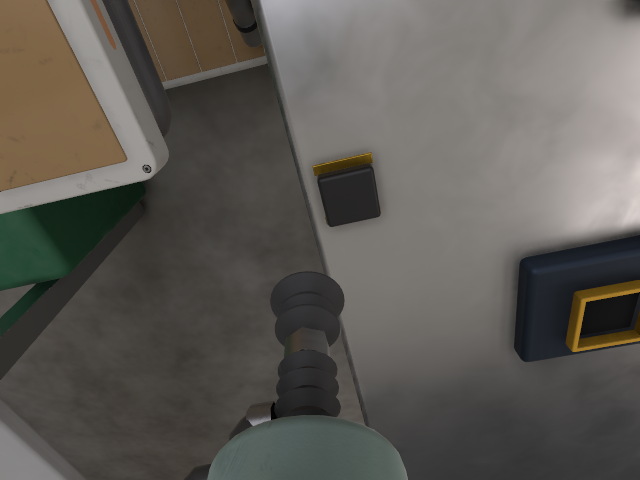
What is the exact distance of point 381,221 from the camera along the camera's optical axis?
0.376 meters

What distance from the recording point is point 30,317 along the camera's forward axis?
0.770m

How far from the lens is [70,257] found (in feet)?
2.753

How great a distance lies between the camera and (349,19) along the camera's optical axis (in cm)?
28.5

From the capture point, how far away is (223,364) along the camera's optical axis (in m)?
1.697

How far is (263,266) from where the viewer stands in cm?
142.5

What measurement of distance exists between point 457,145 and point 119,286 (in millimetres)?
1474

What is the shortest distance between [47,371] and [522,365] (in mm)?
1989

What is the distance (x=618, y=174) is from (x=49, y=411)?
239.5 centimetres

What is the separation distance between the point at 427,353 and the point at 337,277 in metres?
0.174

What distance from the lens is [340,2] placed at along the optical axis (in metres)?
0.279

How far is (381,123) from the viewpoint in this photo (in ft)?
1.069

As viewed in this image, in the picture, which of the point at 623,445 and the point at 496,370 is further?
the point at 623,445

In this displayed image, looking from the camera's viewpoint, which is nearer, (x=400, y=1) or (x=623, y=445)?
(x=400, y=1)

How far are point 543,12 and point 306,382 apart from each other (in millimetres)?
341

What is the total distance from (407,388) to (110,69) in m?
0.495

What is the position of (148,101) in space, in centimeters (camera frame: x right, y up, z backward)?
(-10.9, 8.8, -23.1)

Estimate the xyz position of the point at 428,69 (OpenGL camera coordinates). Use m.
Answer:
(0.090, 0.142, -0.305)

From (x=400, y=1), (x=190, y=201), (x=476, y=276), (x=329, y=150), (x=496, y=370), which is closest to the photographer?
(x=400, y=1)

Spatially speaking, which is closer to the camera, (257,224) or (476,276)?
(476,276)

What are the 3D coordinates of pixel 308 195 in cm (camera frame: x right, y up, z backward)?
(-1.1, 4.4, -36.0)

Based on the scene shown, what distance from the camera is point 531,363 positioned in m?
0.493

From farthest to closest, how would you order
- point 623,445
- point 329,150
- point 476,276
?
point 623,445 > point 476,276 > point 329,150
